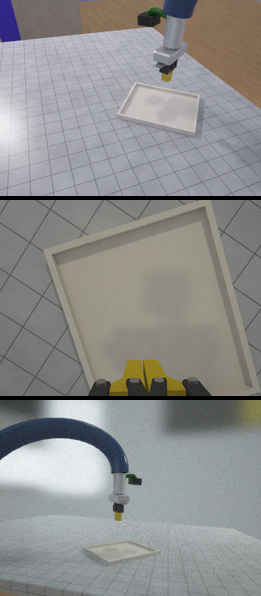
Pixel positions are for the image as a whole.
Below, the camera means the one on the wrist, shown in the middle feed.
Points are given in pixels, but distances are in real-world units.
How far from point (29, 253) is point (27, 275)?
0.023 meters

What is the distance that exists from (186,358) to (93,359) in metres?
0.101

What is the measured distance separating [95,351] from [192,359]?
0.105 metres

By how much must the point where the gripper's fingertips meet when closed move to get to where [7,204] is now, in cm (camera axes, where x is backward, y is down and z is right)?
(-9.4, -14.3, -13.4)

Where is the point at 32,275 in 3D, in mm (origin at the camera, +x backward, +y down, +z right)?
(-233, -24, -104)

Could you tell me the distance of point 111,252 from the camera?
0.227m

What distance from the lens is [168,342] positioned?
23.6 centimetres

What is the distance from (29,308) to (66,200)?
0.119 metres

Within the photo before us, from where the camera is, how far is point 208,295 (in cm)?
23.1

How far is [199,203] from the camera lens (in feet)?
0.701

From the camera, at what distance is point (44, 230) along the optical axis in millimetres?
228

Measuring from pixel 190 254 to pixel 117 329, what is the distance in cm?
10.9

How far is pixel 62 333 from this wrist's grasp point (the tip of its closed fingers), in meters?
0.134

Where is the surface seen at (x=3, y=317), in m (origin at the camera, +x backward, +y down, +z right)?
(-0.237, 0.021, -0.138)

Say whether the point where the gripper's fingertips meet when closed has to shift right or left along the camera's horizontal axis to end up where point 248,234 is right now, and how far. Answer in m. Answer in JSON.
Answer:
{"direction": "right", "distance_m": 0.116}

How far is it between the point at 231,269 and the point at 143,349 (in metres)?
0.126

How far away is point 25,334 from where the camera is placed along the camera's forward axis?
239 mm

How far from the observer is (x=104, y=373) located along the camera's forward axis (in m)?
0.239

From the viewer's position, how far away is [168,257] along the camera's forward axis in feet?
0.746

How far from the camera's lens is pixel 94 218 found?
0.227m

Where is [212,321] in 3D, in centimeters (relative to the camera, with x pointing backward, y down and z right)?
(-23.3, 2.5, 8.7)
